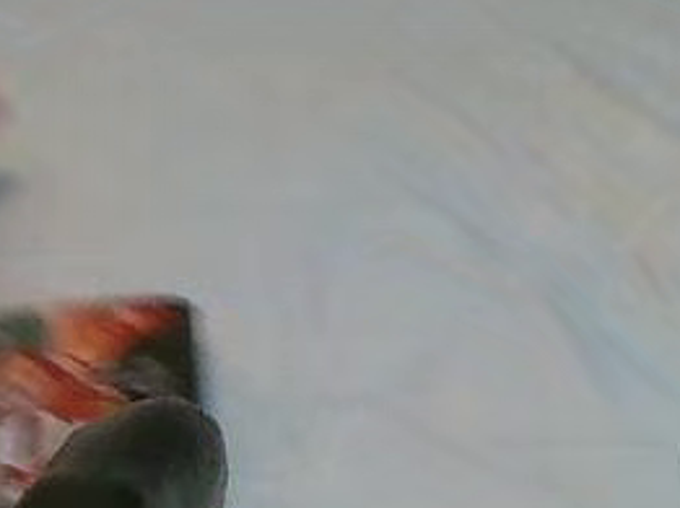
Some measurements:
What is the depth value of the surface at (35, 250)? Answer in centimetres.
44.8 centimetres.
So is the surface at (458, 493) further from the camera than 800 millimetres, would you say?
No.
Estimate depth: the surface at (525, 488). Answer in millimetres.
326 millimetres.
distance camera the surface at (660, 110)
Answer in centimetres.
58.7 centimetres.
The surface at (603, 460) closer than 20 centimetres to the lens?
No.
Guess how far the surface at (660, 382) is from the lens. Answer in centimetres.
37.4 centimetres.
